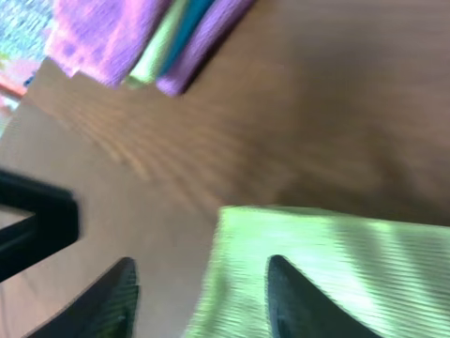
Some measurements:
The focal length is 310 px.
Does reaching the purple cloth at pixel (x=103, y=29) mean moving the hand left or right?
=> Left.
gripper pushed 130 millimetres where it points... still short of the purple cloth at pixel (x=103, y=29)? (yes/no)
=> Yes.
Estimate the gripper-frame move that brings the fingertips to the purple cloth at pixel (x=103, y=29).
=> Left 92 millimetres / up 71 millimetres / forward 246 millimetres.
